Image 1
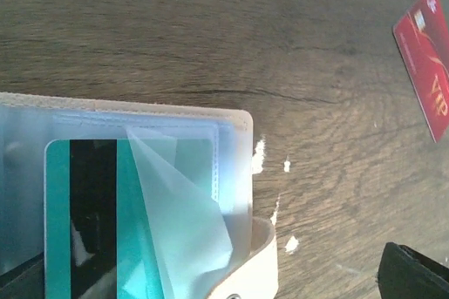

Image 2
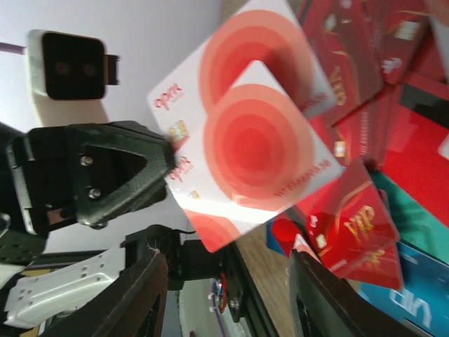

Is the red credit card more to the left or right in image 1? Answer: right
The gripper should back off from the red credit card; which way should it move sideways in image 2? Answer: left
